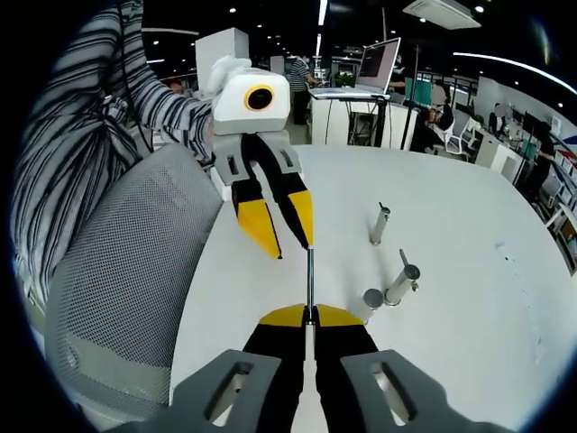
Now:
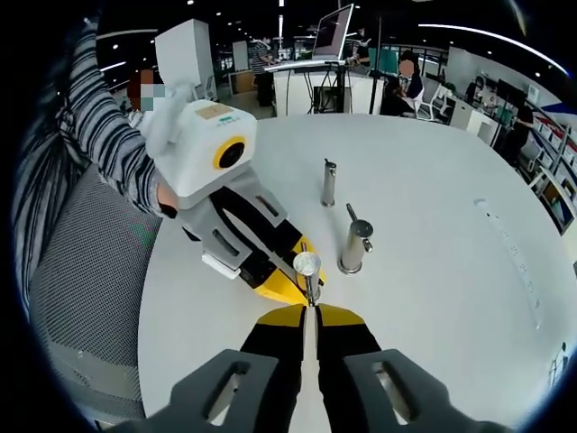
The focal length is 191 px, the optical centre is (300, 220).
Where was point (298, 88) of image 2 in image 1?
[335, 112]
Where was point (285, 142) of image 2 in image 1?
[333, 173]
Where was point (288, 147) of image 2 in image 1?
[336, 179]
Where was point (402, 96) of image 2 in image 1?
[433, 128]
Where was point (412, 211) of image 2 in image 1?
[443, 254]
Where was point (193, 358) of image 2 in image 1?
hidden
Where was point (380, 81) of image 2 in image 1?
[414, 113]
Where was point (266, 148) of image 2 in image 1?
[315, 177]
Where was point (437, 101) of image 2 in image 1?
[466, 134]
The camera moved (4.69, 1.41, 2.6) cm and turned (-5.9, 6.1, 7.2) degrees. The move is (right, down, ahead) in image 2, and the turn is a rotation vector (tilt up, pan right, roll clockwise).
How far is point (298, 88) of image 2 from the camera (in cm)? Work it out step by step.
Same point in image 1: (335, 112)
Lens distortion: too large to triangulate
Depth ≈ 160.3 cm
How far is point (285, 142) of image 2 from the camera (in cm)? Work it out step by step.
Same point in image 1: (333, 173)
Lens distortion: too large to triangulate
Depth ≈ 39.6 cm
